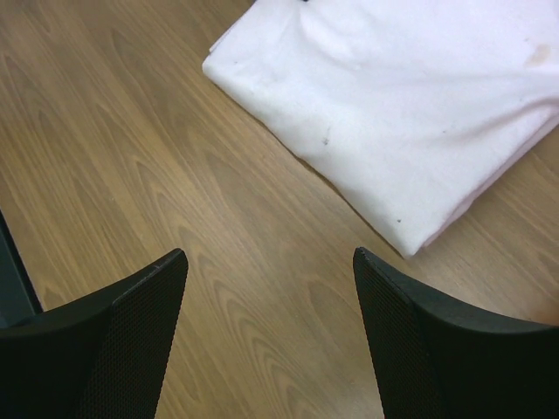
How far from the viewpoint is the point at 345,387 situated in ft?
0.867

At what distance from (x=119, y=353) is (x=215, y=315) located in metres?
0.227

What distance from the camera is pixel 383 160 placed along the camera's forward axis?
0.254m

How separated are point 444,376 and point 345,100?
0.783ft

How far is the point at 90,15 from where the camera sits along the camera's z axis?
42.3 cm

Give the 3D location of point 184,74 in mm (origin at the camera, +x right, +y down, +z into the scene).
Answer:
(-103, -145, 362)

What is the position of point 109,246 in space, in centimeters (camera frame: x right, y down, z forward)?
(-18.0, 3.7, 35.7)

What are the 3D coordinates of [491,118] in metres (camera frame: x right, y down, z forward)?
(0.146, -0.065, 0.236)

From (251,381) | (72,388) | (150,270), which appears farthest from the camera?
(251,381)

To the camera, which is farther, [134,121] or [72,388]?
[134,121]

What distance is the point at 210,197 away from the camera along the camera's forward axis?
32.8 cm

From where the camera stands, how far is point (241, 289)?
0.996ft

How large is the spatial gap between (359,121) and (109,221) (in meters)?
0.273

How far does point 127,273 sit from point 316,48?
0.280 meters

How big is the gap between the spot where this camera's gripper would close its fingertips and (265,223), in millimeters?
158

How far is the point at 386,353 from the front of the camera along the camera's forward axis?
104 millimetres

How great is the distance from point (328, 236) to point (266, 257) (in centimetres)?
5.8

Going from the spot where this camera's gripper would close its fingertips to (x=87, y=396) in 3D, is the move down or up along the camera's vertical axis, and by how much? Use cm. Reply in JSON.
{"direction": "down", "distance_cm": 2.1}

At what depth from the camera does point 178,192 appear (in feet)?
1.116

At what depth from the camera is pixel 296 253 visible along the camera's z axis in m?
0.293

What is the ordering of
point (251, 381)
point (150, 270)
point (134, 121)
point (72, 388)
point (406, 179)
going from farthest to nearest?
point (134, 121)
point (251, 381)
point (406, 179)
point (150, 270)
point (72, 388)

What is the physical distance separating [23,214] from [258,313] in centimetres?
32.1

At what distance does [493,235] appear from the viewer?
24.9 cm

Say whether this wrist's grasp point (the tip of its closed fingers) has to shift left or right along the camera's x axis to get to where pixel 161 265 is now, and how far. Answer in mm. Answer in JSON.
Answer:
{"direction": "left", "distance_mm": 37}

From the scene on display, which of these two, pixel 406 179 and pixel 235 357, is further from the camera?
pixel 235 357

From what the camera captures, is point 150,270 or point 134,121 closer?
point 150,270

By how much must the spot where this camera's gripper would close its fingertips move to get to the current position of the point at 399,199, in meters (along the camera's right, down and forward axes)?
(0.091, -0.028, 0.097)
